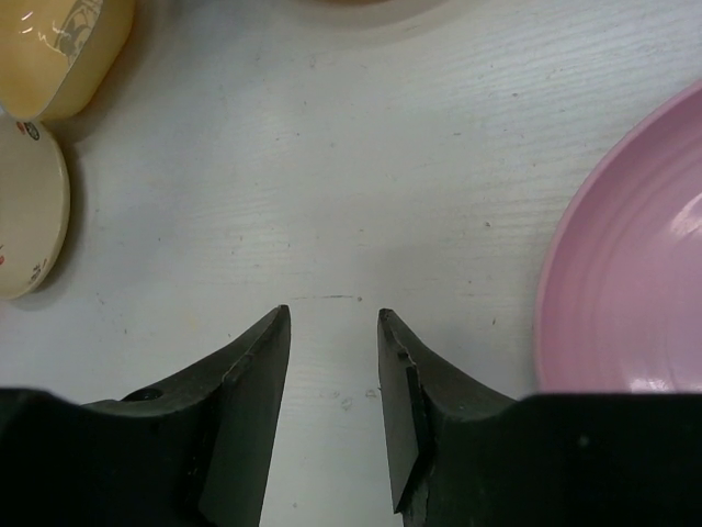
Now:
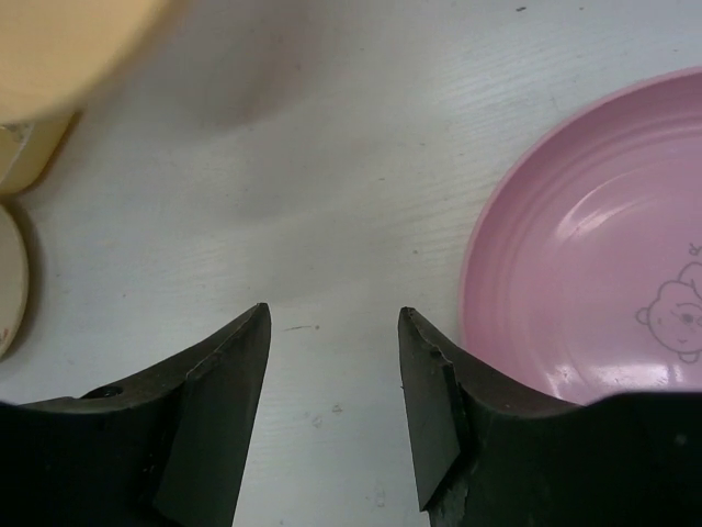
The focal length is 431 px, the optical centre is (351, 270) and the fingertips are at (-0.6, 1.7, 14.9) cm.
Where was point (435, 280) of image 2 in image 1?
[508, 261]
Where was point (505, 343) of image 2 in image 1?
[587, 342]
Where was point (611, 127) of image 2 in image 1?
out of view
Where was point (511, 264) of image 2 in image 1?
[611, 251]
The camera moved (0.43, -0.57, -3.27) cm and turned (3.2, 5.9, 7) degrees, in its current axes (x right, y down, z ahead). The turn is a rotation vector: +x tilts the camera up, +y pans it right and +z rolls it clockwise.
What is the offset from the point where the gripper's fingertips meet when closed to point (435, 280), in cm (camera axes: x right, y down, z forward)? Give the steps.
In image 1: (508, 261)
Lens distortion: small
Corrected for the turn = (508, 261) rotated by (-3.2, -5.9, -7) degrees = (459, 269)
Disparity in x = 459 - 435 = 24 px
Pixels from centre = 459 - 351 = 108 px
Depth = (focal length * move right - pixels from centre * move ahead) / disparity = (431 * 0.43 - 108 * (-3.27)) / 24 = (185.33 - (-353.16)) / 24 = 538.49 / 24 = 22.4 cm
Right of the camera = (x - centre x) * depth / focal length = (435 - 351) * 22.4 / 431 = 4.4 cm
Down from the camera = (y - centre y) * depth / focal length = (280 - 270) * 22.4 / 431 = 0.5 cm
Offset = (right, down, depth) - fingertips = (4.4, 0.5, 22.4) - (-0.6, 1.7, 14.9) = (5.0, -1.2, 7.5) cm
Between the fingers? no
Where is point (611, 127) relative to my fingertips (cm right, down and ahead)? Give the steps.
In image 1: out of view, so can't triangulate
Estimated depth ≈ 18.6 cm
Right of the camera ≈ 11.4 cm
Down from the camera ≈ -6.2 cm
Offset = (right, down, depth) - fingertips = (11.4, -6.2, 18.6) - (-0.6, 1.7, 14.9) = (12.0, -7.9, 3.7) cm
Between the fingers? no
